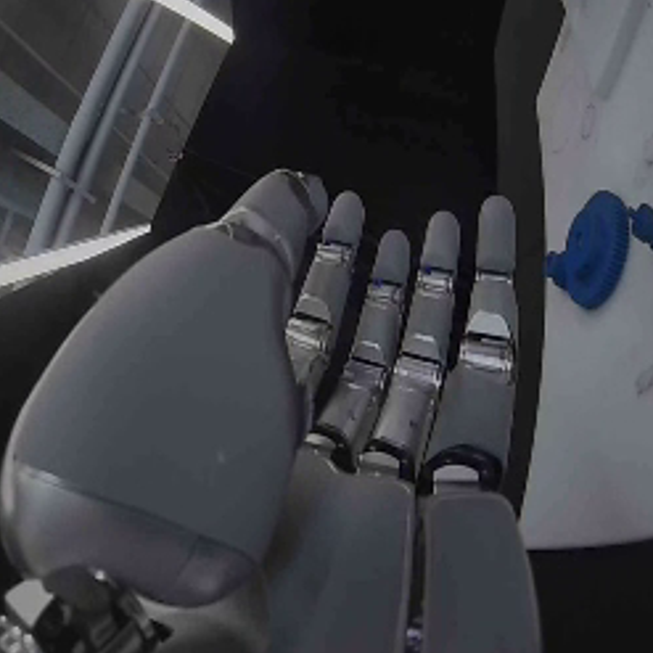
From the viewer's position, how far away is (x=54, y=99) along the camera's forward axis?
66.91 inches

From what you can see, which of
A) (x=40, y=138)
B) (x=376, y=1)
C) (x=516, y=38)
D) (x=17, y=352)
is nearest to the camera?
(x=516, y=38)

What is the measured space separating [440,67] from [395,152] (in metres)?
0.375

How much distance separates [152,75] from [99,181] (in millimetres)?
725

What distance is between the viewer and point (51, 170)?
5.235 feet

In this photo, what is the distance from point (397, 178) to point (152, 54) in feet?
6.157

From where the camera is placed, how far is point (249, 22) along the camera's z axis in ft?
4.992

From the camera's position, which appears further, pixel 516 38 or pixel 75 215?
pixel 75 215

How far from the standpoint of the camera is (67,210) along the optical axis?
69.19 inches

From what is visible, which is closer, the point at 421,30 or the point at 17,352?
the point at 17,352

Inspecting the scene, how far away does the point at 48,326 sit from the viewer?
3.014 ft

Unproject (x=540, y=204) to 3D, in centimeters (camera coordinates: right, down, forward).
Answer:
(20.6, -7.9, 30.9)

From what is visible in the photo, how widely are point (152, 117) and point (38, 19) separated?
0.987 m

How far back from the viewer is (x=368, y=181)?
130.0cm

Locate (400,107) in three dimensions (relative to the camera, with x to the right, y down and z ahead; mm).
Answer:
(337, -702, 1375)

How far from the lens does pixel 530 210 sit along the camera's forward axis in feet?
1.090

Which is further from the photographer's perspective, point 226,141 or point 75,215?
point 75,215

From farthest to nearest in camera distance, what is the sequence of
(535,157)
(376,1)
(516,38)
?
(376,1) > (516,38) > (535,157)

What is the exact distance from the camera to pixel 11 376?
0.705 m

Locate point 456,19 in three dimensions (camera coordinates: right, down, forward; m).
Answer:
(0.559, -0.888, 1.153)

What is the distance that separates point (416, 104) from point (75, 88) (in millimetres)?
2278

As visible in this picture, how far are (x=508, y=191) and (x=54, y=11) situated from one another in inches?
105.65

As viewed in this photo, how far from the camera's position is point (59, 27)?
1544 mm
